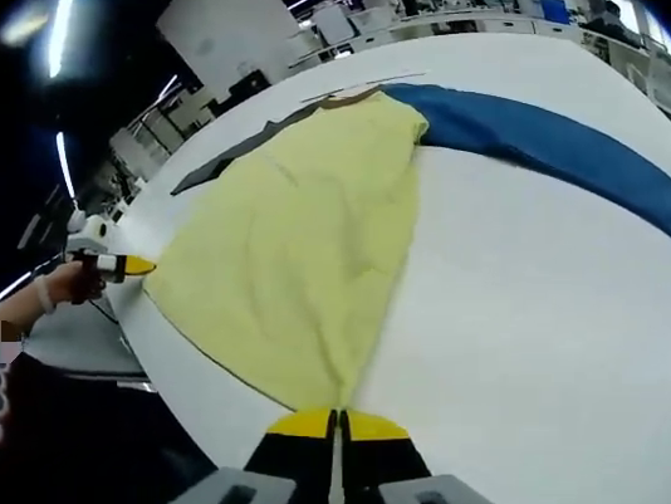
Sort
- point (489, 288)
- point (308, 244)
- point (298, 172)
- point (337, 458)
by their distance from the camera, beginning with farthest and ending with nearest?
1. point (298, 172)
2. point (308, 244)
3. point (489, 288)
4. point (337, 458)

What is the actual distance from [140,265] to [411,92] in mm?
447

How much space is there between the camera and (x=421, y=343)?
0.112 metres

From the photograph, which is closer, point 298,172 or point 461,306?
point 461,306

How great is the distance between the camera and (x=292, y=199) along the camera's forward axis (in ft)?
0.783

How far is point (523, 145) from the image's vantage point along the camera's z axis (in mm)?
155

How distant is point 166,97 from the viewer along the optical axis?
3921 millimetres

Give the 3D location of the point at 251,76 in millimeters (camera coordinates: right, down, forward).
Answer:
(-838, -1849, 2205)

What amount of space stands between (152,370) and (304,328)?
0.177m

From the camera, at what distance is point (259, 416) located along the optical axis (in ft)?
0.397

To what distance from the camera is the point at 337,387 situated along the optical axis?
0.113 meters

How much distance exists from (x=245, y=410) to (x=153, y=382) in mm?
128

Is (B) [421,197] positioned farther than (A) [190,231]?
No

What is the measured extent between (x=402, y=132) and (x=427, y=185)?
7.6 cm

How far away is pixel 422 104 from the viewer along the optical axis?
0.839 ft

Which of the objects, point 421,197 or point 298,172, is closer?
point 421,197

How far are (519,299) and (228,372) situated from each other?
175mm

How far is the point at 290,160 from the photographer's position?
30.0cm

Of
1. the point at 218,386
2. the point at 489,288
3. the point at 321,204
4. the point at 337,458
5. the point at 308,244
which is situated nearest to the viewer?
the point at 337,458

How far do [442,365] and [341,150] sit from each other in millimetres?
221

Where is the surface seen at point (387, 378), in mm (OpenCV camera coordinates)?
(24, 57, 108)

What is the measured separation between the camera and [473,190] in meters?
0.157

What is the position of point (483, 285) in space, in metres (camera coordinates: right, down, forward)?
(0.073, 0.015, 0.116)
